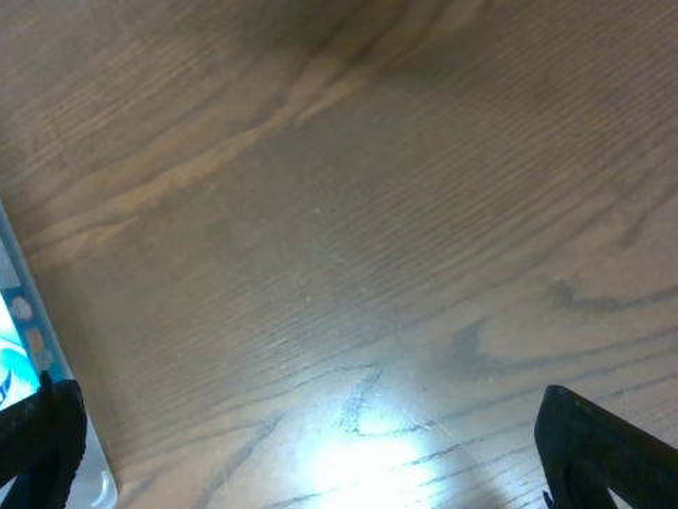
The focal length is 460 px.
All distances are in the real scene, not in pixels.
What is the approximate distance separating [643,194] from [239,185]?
0.27 metres

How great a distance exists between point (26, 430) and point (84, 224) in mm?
314

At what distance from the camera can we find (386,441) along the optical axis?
0.33m

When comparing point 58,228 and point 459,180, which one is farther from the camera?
point 58,228

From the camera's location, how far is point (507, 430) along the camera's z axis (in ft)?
1.04

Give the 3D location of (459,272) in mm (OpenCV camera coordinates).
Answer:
(81, 12, 318)

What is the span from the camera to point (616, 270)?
0.31 meters

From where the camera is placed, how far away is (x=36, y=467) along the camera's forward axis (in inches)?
3.02

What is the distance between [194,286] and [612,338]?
0.29m

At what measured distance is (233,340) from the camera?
0.34 m

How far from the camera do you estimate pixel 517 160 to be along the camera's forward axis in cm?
31.1

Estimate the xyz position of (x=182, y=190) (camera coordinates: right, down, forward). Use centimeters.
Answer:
(-11.7, -4.8, 33.6)

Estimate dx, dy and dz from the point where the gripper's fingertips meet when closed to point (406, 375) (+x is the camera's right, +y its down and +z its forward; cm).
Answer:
(5.3, 5.0, 22.9)

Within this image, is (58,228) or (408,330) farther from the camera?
(58,228)

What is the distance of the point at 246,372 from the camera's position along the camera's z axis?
13.24 inches

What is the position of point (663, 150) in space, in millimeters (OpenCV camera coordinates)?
(205, -66, 301)

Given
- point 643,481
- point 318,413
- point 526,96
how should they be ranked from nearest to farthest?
point 643,481 → point 526,96 → point 318,413

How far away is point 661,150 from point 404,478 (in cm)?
27.5

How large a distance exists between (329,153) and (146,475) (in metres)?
0.28

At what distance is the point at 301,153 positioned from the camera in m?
0.33

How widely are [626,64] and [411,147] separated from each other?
5.62 inches

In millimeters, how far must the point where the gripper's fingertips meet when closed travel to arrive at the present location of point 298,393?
248

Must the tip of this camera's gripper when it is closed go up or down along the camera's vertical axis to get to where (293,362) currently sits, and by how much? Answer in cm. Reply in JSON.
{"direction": "down", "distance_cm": 4.4}

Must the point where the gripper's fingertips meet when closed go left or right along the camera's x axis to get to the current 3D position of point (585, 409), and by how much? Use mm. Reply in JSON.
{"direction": "right", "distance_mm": 50}

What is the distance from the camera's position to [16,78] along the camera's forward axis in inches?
13.68

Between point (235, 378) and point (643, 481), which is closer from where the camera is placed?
point (643, 481)

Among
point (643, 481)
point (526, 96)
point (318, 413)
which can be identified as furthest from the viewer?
point (318, 413)
